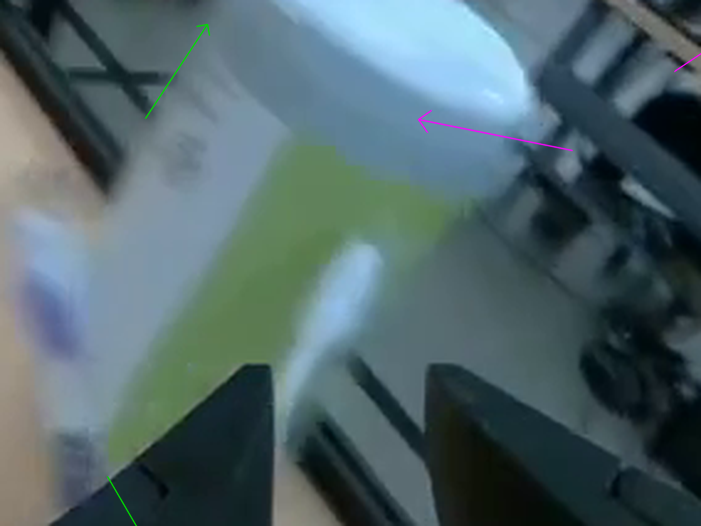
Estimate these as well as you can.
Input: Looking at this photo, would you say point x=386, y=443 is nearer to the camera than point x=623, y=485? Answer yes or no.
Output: No.
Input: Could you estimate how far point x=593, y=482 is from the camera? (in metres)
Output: 0.073 m or so.
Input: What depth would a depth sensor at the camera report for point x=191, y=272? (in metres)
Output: I'd say 0.252 m.
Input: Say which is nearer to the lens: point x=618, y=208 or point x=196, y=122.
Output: Point x=196, y=122, I think.
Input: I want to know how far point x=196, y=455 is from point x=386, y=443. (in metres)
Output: The distance is about 1.707 m.
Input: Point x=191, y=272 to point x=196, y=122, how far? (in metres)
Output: Roughly 0.048 m.
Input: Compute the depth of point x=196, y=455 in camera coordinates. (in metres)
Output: 0.075 m.
